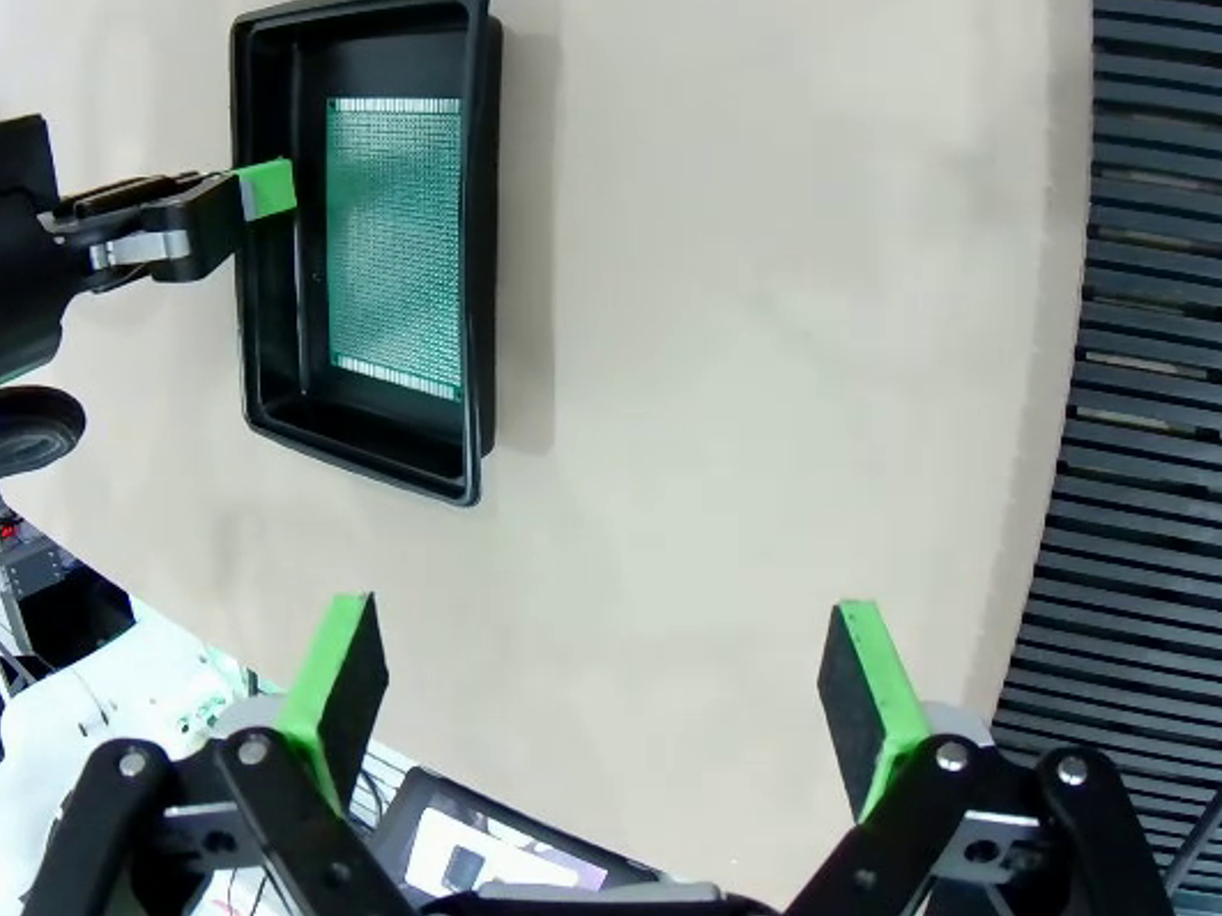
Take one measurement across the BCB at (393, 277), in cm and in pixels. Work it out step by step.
Physical size ≈ 11.9 cm
Edge pixels: (393, 97), (393, 383)
Size in pixels = 383 - 97 = 286 px
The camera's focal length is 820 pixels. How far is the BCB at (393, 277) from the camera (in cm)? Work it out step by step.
Distance from the camera = focal length × physical size / size in pixels = 820 × 11.9 / 286 = 34.1 cm
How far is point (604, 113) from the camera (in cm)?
26.4
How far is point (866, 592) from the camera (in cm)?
25.9
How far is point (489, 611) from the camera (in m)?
0.356
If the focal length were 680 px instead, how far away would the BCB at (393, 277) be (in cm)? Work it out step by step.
Distance from the camera = focal length × physical size / size in pixels = 680 × 11.9 / 286 = 28.3 cm
